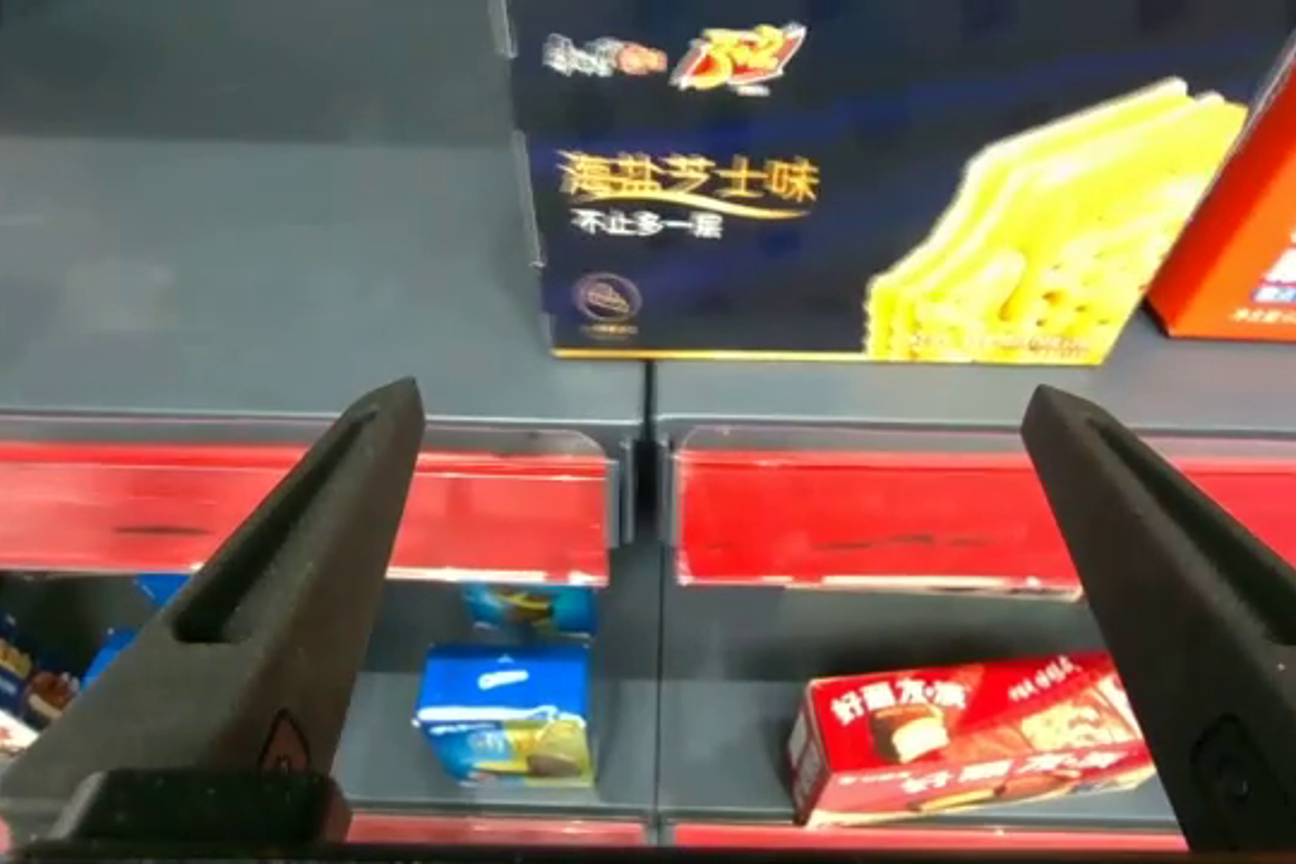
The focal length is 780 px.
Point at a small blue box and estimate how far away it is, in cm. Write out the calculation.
Position in the image: (502, 706)
Edge pixels: (416, 715), (586, 715)
Span in pixels = 586 − 416 = 170 px
True span ≈ 9.6 cm
Depth = focal length × true span ÷ span in pixels = 780 × 9.6 ÷ 170 = 44.0 cm
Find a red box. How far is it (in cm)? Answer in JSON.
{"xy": [920, 742], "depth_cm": 44.4}
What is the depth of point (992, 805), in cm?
50.4
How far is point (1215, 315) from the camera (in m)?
0.22
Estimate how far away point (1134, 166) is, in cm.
17.7
